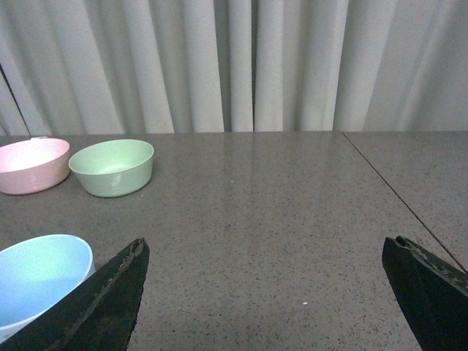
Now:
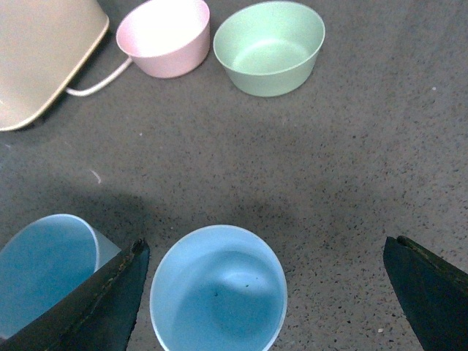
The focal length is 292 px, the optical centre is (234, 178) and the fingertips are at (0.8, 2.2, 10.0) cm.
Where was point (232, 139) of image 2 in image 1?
[80, 226]
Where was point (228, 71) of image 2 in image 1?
[80, 177]
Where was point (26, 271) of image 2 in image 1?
out of view
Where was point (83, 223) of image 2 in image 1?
out of view
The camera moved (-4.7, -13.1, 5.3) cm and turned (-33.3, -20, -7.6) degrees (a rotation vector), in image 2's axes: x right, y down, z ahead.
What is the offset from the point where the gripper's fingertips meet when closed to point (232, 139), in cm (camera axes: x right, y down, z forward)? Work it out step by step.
In image 1: (80, 226)
Lens distortion: small
Without the rotation = (80, 226) rotated by (33.3, 20, 7.6) degrees = (195, 37)
Shift in y = 37 - 139 = -102 px
Pixels from centre = 37 - 178 = -141 px
Depth = (focal length * move down - pixels from centre * move ahead) / shift = (292 * (-13.1) - (-141) * 5.3) / (-102) = (-3825.2 - (-747.3)) / (-102) = -3077.9 / (-102) = 30.2 cm
Right of the camera = (x - centre x) * depth / focal length = (232 - 234) * 30.2 / 292 = -0.2 cm
Down from the camera = (y - centre y) * depth / focal length = (139 - 178) * 30.2 / 292 = -4.0 cm
Offset = (right, down, depth) - fingertips = (-0.2, -4.0, 30.2) - (0.8, 2.2, 10.0) = (-1.0, -6.2, 20.2) cm
Between the fingers? no
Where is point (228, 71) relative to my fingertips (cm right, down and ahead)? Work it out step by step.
In image 1: (80, 177)
Lens distortion: small
Without the rotation = (80, 177) rotated by (33.3, 20, 7.6) degrees = (192, -21)
Shift in y = -21 - 71 = -92 px
Pixels from centre = -21 - 178 = -199 px
Depth = (focal length * move down - pixels from centre * move ahead) / shift = (292 * (-13.1) - (-199) * 5.3) / (-92) = (-3825.2 - (-1054.7)) / (-92) = -2770.5 / (-92) = 30.1 cm
Right of the camera = (x - centre x) * depth / focal length = (228 - 234) * 30.1 / 292 = -0.6 cm
Down from the camera = (y - centre y) * depth / focal length = (71 - 178) * 30.1 / 292 = -11.0 cm
Offset = (right, down, depth) - fingertips = (-0.6, -11.0, 30.1) - (0.8, 2.2, 10.0) = (-1.4, -13.2, 20.1) cm
Between the fingers? no
